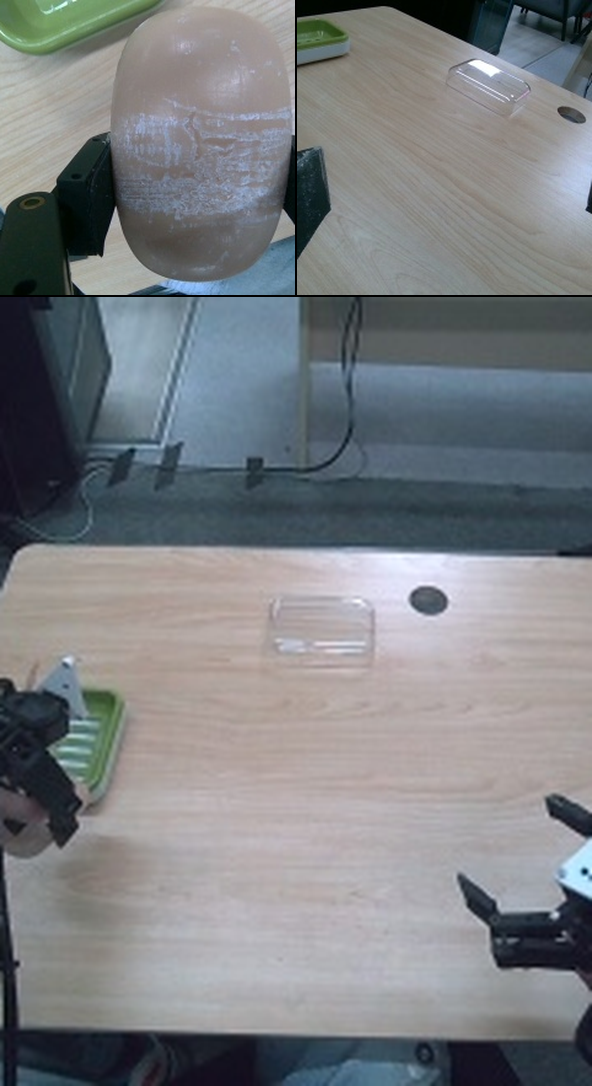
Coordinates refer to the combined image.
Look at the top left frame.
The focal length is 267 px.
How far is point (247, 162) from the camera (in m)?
0.077
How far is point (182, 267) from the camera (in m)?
0.083
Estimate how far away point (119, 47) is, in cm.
15.9
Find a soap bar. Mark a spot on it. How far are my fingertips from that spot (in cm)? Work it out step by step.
Where the fingertips would meet: at (194, 162), depth ≈ 11.2 cm
Soap bar: at (202, 141), depth ≈ 7.3 cm
Ahead = object depth - fingertip depth = 7.3 - 11.2 = -3.9 cm
Right of the fingertips ≈ -0.1 cm
Down from the fingertips ≈ -0.8 cm
Straight-line distance = √(ahead² + right² + down²) = √((-3.9)² + (-0.1)² + (-0.8)²) = 4.0 cm
